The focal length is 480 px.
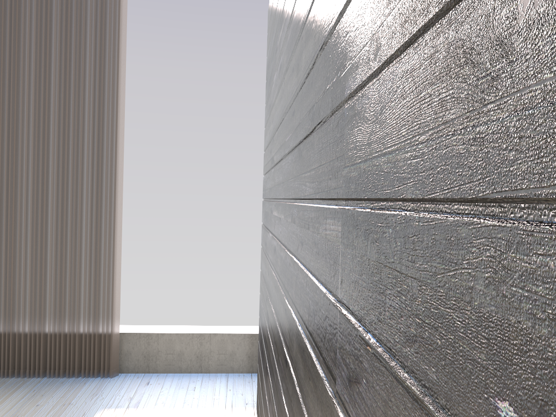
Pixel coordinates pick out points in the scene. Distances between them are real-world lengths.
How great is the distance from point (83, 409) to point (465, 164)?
9.03 ft

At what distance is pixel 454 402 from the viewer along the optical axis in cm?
28

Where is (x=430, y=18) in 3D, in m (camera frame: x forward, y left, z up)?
(0.34, -0.11, 0.13)

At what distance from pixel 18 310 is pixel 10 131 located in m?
1.09

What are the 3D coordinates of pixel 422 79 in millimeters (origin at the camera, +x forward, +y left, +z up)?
(350, -105, 94)

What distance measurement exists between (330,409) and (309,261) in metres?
0.28

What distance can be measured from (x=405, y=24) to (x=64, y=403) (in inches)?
111

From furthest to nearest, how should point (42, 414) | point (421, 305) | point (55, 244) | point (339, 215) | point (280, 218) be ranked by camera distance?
1. point (55, 244)
2. point (42, 414)
3. point (280, 218)
4. point (339, 215)
5. point (421, 305)

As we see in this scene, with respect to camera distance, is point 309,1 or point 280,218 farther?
point 280,218

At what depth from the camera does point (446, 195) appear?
303 millimetres

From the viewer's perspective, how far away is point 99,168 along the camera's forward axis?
296 cm

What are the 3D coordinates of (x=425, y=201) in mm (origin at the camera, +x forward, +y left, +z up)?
(346, -106, 5)

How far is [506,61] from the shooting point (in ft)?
0.78

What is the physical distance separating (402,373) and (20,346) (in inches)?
124

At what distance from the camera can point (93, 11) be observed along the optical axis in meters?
2.95

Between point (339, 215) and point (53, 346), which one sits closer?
point (339, 215)

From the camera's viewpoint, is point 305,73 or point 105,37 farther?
point 105,37

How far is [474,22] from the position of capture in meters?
0.27

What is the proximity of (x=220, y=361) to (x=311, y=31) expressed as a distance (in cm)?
261

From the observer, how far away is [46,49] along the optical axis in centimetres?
292

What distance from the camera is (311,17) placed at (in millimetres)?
920

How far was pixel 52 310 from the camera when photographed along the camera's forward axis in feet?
9.69

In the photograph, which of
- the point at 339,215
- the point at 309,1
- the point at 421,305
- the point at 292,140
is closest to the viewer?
the point at 421,305
